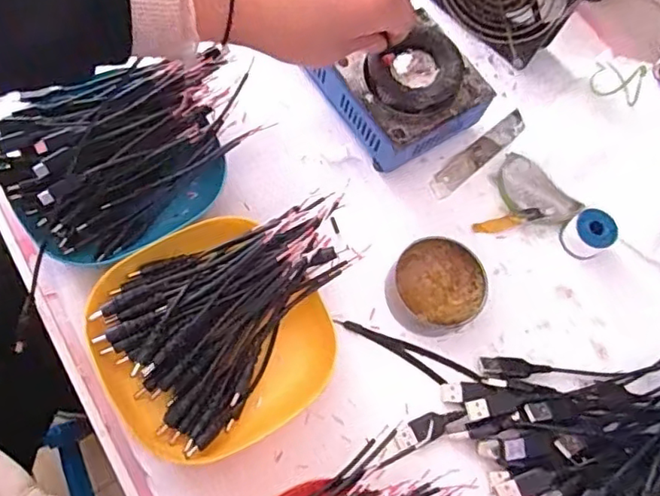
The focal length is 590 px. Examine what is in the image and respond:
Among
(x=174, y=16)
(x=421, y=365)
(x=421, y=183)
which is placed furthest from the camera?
(x=421, y=183)

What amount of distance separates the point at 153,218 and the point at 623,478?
34.4cm

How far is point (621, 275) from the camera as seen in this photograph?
0.447m

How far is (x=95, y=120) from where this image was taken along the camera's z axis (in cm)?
39.4

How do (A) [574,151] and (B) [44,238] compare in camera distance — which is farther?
(A) [574,151]

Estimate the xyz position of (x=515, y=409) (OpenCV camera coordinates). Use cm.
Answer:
(11.8, 10.3, 38.6)

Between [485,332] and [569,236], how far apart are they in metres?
0.105

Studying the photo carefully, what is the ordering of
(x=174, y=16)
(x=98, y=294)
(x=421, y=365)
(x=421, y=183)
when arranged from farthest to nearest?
(x=421, y=183)
(x=421, y=365)
(x=98, y=294)
(x=174, y=16)

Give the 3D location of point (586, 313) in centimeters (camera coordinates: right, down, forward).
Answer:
(18.3, 4.7, 43.5)

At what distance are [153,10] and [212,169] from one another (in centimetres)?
13.2

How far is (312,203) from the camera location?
38.6 cm

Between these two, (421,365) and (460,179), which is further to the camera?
(460,179)

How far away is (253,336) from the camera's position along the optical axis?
14.59 inches

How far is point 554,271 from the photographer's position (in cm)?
44.4

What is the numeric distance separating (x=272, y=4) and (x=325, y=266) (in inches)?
6.25

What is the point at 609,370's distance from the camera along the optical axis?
16.42 inches

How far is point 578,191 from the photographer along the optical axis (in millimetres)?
462

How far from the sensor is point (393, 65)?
42.5 centimetres

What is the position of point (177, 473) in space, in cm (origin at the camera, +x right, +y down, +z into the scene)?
(-9.5, 14.0, 36.2)

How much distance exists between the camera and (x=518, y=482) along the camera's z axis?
374mm

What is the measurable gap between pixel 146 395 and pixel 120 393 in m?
0.016

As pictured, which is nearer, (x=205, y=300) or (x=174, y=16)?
(x=174, y=16)

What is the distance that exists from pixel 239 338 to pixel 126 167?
142 millimetres
